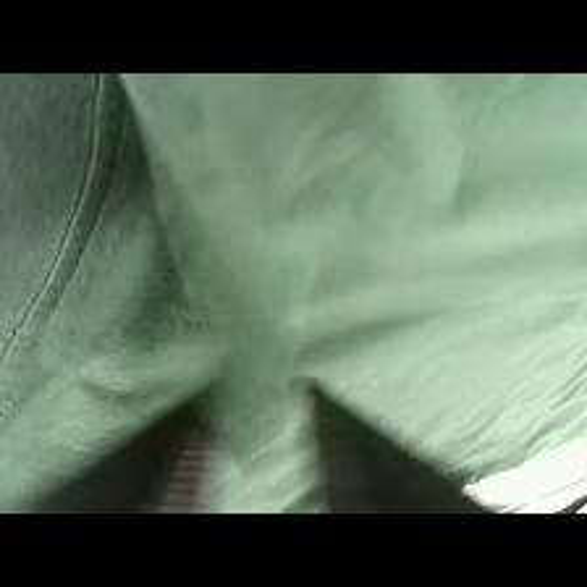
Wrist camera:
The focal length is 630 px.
How far is the spot at <577, 386> from where the picture was taken? 15.1 in
camera to the spot at <583, 436> longer than camera to the spot at <583, 383>? (Y/N) Y
Please compute the straight-line distance between the spot at <583, 436> and the spot at <577, 386>. 3.9 in
